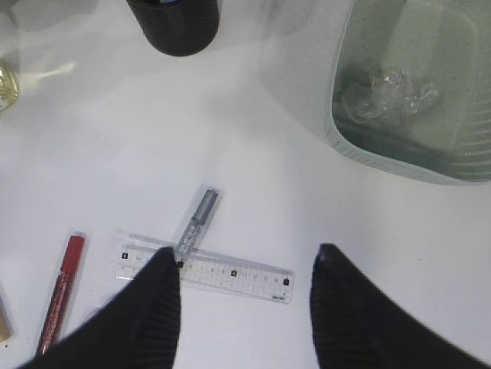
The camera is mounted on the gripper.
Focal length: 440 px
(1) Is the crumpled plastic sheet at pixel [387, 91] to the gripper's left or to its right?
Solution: Right.
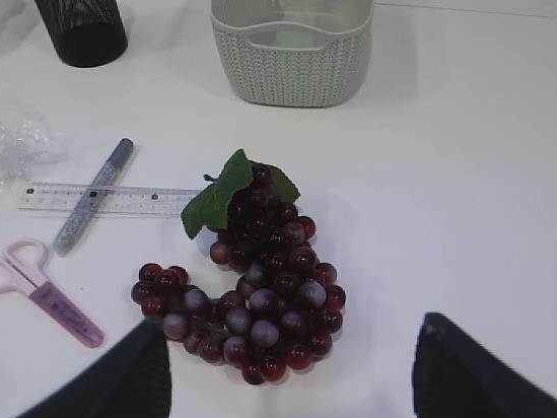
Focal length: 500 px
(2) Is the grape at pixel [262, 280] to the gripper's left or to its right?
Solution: Left.
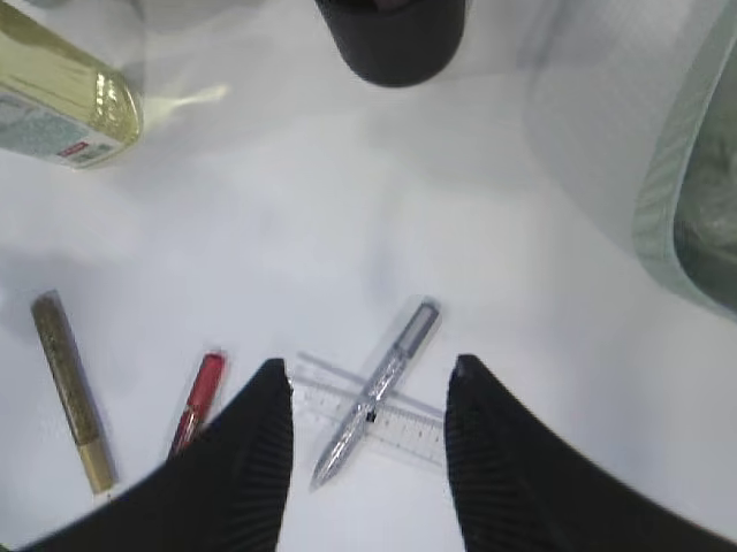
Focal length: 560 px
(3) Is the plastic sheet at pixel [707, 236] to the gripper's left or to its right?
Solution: Right.
